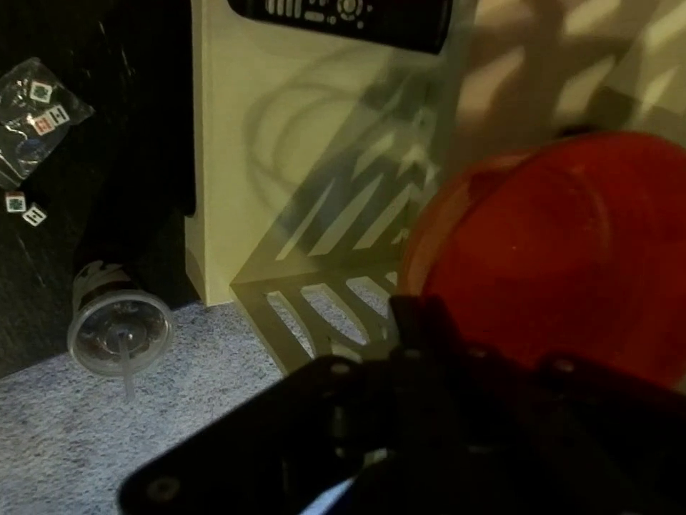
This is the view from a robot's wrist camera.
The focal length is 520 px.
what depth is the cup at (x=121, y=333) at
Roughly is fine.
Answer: 0.47 m.
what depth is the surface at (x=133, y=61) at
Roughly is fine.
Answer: 0.53 m.
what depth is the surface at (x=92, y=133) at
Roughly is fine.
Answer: 0.53 m.
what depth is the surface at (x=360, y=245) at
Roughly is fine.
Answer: 0.66 m.
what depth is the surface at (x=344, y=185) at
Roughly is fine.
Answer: 0.62 m.
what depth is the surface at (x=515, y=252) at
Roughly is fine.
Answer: 0.22 m.
